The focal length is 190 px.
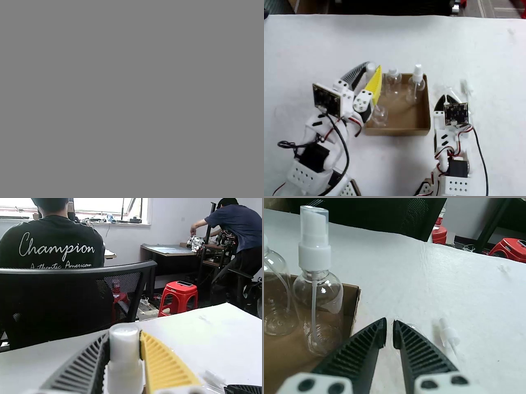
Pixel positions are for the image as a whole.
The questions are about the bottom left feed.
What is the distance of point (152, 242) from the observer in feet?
8.60

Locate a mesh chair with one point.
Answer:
(81, 270)

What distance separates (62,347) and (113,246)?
206.7 centimetres

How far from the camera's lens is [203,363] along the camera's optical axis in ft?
1.38

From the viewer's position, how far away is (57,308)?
594mm

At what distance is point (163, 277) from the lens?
260.8cm

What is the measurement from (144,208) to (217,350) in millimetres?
2392

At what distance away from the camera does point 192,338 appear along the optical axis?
0.50m

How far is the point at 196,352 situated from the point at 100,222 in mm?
2124

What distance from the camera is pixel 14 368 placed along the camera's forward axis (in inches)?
16.70

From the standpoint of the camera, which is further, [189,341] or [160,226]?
[160,226]

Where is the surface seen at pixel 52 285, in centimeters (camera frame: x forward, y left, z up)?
(54.2, 23.0, 2.9)

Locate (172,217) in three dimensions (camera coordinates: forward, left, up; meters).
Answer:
(2.619, -0.584, 1.094)

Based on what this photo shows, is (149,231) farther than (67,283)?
Yes

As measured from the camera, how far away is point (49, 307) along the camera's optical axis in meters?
0.58

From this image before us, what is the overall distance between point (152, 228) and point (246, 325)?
222.1cm

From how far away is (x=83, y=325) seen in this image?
2.191 feet

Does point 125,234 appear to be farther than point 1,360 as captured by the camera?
Yes
